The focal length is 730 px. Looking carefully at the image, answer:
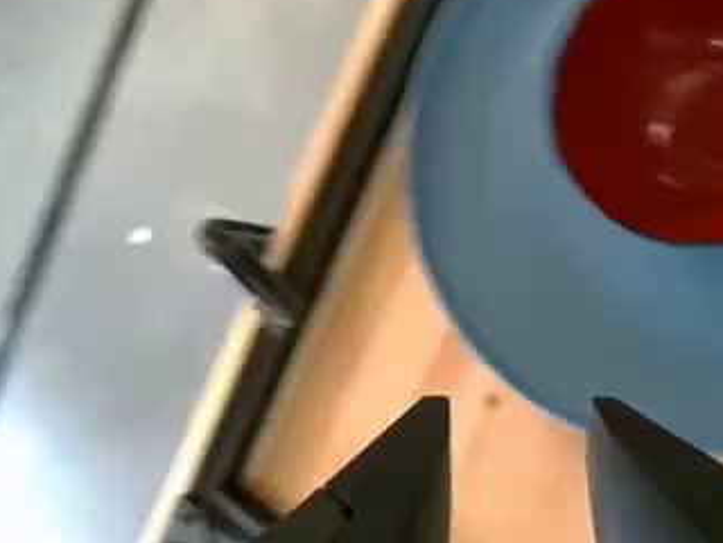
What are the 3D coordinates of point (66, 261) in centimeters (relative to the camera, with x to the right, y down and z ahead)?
(-70.7, -2.1, 189.9)

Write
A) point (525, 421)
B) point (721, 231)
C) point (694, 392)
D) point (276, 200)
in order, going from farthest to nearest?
point (276, 200) → point (525, 421) → point (694, 392) → point (721, 231)

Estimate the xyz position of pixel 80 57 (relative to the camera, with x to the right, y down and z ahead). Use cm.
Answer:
(-68.1, -52.3, 193.9)

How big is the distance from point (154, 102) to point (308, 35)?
1.429ft

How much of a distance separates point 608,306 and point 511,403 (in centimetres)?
6.3

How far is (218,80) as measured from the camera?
1.693 m

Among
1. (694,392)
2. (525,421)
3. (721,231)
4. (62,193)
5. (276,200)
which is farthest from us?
(62,193)

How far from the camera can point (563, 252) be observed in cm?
32.2

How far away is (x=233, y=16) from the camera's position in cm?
168.5

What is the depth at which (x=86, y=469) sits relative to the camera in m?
1.803

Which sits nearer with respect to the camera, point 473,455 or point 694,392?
point 694,392

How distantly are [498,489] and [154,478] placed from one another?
149.9cm

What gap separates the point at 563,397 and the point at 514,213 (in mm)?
88

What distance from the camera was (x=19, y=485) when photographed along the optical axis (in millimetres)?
1926

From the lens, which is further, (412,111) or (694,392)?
(412,111)

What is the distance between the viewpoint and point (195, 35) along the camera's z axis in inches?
68.57

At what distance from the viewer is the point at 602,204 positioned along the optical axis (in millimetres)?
258

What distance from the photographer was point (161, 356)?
170.8 centimetres

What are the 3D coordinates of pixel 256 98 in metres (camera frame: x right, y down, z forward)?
(-0.216, -0.367, 1.629)

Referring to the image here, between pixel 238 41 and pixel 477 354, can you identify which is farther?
pixel 238 41

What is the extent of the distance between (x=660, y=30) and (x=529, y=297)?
0.125m

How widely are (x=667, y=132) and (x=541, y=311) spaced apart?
0.094m

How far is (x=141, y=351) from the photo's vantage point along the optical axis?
1.743 meters
